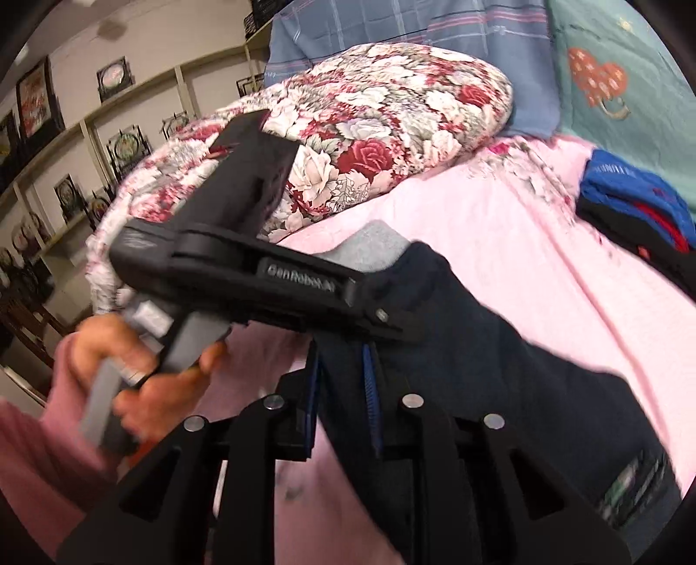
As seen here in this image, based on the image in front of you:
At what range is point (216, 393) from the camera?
172 mm

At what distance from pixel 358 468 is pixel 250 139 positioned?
188 mm

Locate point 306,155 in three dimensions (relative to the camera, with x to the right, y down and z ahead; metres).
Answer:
(-0.047, -0.153, 0.294)

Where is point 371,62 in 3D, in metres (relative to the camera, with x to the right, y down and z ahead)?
(0.063, -0.525, 0.473)

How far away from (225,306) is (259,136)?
0.095 metres

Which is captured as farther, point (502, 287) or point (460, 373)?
point (502, 287)

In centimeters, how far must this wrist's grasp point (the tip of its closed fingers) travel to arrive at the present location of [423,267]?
8.9

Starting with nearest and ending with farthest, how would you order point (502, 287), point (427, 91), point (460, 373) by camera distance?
point (460, 373) < point (502, 287) < point (427, 91)

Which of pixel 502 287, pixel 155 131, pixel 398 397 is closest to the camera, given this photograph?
pixel 398 397

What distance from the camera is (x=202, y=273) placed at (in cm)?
8.4

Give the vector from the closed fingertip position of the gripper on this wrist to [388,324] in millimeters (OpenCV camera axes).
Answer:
(22, -15, 9)

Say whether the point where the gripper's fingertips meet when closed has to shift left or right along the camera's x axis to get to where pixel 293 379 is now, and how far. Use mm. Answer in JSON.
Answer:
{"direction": "left", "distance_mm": 20}

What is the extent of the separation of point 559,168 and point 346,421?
0.515 metres

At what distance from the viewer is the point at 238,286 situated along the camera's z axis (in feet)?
0.291

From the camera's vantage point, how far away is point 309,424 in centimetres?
7.3

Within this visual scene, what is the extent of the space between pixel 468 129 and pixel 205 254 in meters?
0.460

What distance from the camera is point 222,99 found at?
5.427 ft

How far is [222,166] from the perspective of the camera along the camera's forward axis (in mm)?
117

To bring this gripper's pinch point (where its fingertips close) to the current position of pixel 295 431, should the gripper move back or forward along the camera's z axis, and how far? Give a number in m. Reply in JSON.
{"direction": "back", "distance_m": 0.060}

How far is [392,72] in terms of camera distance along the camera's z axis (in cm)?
40.5

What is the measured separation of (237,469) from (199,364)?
0.078 m

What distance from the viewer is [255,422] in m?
0.067

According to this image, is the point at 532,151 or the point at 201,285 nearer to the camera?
the point at 201,285

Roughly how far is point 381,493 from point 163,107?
242.9 centimetres

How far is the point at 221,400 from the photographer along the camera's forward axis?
0.550ft

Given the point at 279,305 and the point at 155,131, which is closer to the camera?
the point at 279,305

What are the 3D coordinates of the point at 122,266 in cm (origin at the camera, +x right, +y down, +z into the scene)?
(-9.2, -0.7, 8.3)
